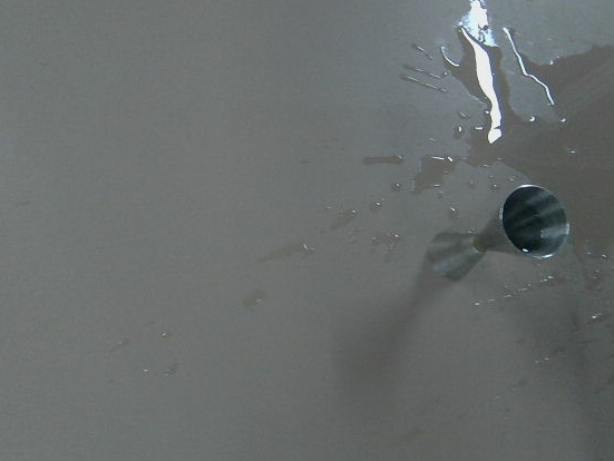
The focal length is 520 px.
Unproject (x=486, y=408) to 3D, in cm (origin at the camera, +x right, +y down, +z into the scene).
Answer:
(14.2, 14.1, 41.0)

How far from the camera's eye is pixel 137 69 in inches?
16.24

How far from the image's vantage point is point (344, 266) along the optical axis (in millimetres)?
412

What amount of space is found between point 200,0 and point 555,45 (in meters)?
0.339

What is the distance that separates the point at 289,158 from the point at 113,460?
25.4cm

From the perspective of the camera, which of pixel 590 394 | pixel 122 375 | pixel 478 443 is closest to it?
pixel 122 375

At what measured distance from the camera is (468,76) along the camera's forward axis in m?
0.474

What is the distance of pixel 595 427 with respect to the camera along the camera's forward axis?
0.425 metres

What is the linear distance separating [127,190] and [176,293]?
0.086 m

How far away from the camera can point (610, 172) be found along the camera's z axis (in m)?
0.483

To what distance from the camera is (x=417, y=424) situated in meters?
0.396

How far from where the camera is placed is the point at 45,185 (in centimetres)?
38.0

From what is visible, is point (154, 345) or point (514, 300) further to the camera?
point (514, 300)

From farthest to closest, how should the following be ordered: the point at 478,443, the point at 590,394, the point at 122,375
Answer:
the point at 590,394, the point at 478,443, the point at 122,375

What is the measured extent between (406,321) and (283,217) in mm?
128

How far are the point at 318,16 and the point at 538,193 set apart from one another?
249 millimetres

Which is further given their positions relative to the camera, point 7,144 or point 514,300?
point 514,300

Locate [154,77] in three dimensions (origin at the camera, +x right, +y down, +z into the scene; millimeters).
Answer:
(-122, -122, 414)

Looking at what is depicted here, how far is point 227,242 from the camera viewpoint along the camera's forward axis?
0.397 metres

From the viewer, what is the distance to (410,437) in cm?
39.3

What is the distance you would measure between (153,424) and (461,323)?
0.248 m

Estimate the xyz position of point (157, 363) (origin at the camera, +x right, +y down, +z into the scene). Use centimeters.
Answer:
(-10.6, 9.5, 36.9)

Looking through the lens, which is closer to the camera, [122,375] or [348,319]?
[122,375]
